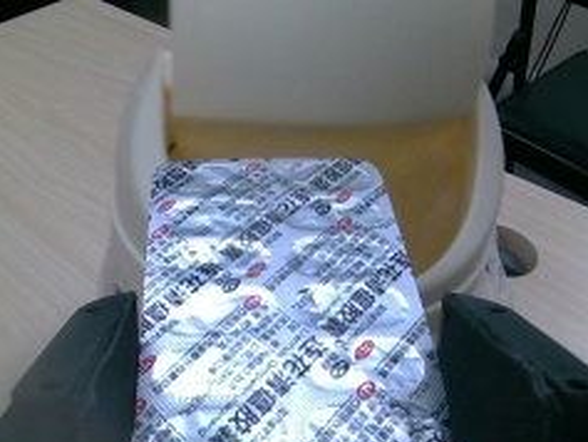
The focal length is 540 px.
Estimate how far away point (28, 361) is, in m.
0.303
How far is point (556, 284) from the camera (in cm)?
34.0
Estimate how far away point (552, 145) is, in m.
0.831
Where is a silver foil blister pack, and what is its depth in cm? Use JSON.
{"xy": [291, 403], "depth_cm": 8.3}
